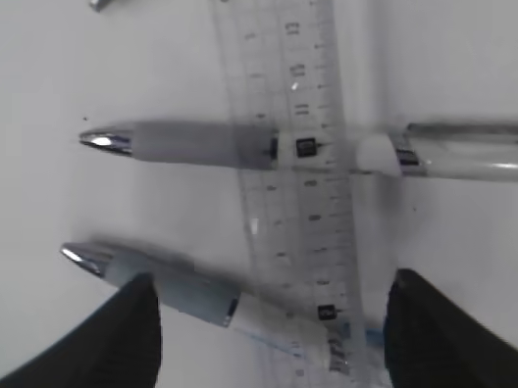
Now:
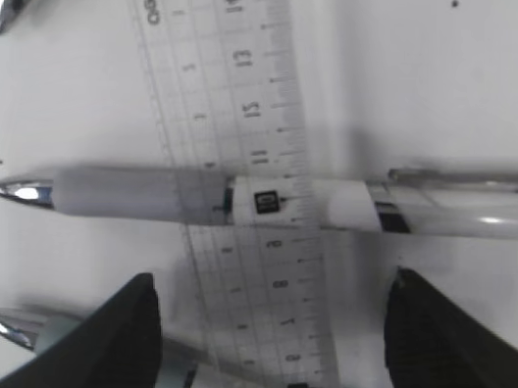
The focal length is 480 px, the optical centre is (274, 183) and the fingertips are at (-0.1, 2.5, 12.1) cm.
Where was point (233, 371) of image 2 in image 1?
[272, 298]
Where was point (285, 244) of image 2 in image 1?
[320, 183]
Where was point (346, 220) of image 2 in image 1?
[371, 165]
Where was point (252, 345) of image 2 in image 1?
[289, 270]
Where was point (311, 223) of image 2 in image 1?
[342, 166]
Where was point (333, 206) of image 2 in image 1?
[360, 152]
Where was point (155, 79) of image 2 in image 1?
[222, 46]
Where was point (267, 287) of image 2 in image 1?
[303, 220]
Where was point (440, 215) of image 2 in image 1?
[451, 161]
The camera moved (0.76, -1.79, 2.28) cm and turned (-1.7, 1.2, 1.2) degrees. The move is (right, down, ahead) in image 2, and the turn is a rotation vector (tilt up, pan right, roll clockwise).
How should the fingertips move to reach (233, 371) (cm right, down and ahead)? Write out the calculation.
Match in image 1: (272, 298)
Lens distortion: small
Corrected for the turn = (272, 298) rotated by (1.7, -1.2, -1.2) degrees = (264, 283)
Disparity in y = 283 - 371 = -88 px
Pixels from centre = 283 - 183 = 100 px
Depth = (focal length * move down - pixels from centre * move ahead) / disparity = (480 * (-1.79) - 100 * 2.28) / (-88) = (-859.2 - 228) / (-88) = -1087.2 / (-88) = 12.4 cm
Right of the camera = (x - centre x) * depth / focal length = (233 - 274) * 12.4 / 480 = -1.1 cm
Down from the camera = (y - centre y) * depth / focal length = (371 - 183) * 12.4 / 480 = 4.9 cm
Offset = (right, down, depth) - fingertips = (-1.1, 4.9, 12.4) - (-0.1, 2.5, 12.1) = (-1.0, 2.4, 0.3) cm
Would closing now pinch that exact spot? no
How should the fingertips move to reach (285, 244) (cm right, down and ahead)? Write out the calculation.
Match in image 1: (320, 183)
Lens distortion: small
Corrected for the turn = (320, 183) rotated by (1.7, -1.2, -1.2) degrees = (310, 168)
Disparity in y = 168 - 244 = -76 px
Pixels from centre = 168 - 183 = -15 px
Depth = (focal length * move down - pixels from centre * move ahead) / disparity = (480 * (-1.79) - (-15) * 2.28) / (-76) = (-859.2 - (-34.2)) / (-76) = -825 / (-76) = 10.9 cm
Right of the camera = (x - centre x) * depth / focal length = (285 - 274) * 10.9 / 480 = 0.2 cm
Down from the camera = (y - centre y) * depth / focal length = (244 - 183) * 10.9 / 480 = 1.4 cm
Offset = (right, down, depth) - fingertips = (0.2, 1.4, 10.9) - (-0.1, 2.5, 12.1) = (0.3, -1.1, -1.2) cm
Would closing now pinch that exact spot? maybe
